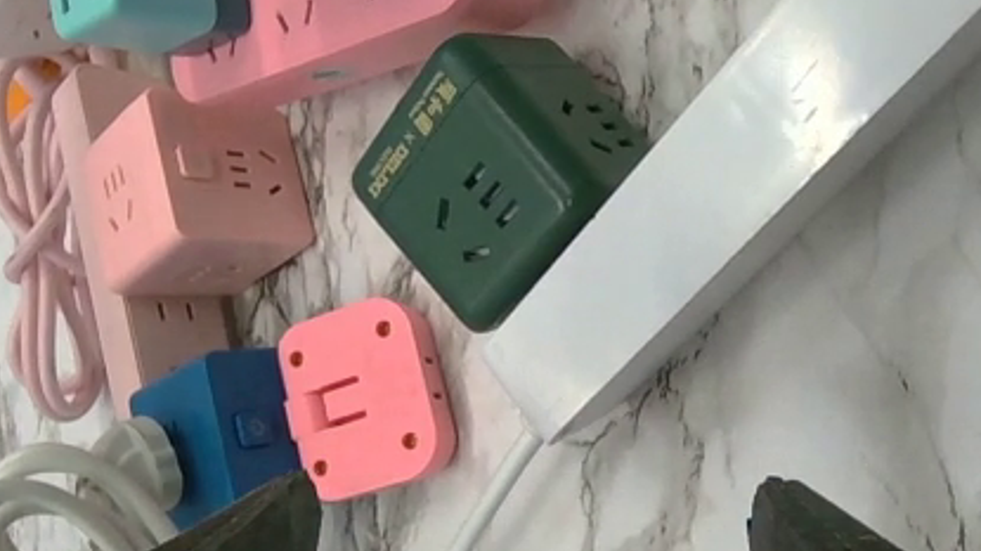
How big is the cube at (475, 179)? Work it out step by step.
Real size ≈ 7.2 cm
Endpoints: (409, 257), (576, 61)
Size in the image = √((576 − 409)² + (257 − 61)²) = 257 px
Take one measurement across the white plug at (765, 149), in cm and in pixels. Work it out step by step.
Real size ≈ 3.5 cm
Endpoints: (706, 90), (820, 204)
Size in the image = √((820 − 706)² + (204 − 90)²) = 161 px
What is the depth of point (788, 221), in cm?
20.8
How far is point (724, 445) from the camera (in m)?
0.263
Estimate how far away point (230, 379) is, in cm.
32.6
